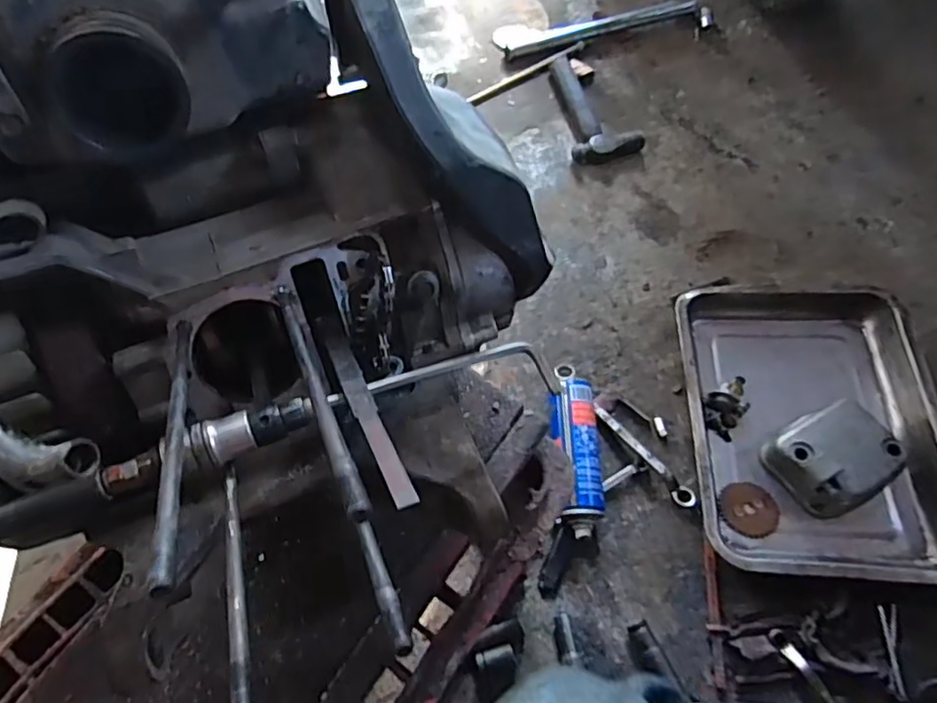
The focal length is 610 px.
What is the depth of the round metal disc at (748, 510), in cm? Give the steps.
Edge pixels: (718, 511), (780, 511)
Actual span across the view ≈ 7.1 cm
Span in the image = 780 - 718 = 62 px
Distance = focal length · actual span / span in the image = 610 · 7.1 / 62 = 69.9 cm
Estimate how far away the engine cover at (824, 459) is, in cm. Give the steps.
Edge pixels: (790, 496), (877, 420)
Actual span across the view ≈ 13.0 cm
Span in the image = √((877 - 790)² + (496 - 420)²) = 116 px
Distance = focal length · actual span / span in the image = 610 · 13.0 / 116 = 68.4 cm
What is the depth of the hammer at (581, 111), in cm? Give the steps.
Edge pixels: (565, 54), (598, 165)
Actual span across the view ≈ 18.2 cm
Span in the image = √((598 - 565)² + (165 - 54)²) = 116 px
Distance = focal length · actual span / span in the image = 610 · 18.2 / 116 = 95.7 cm
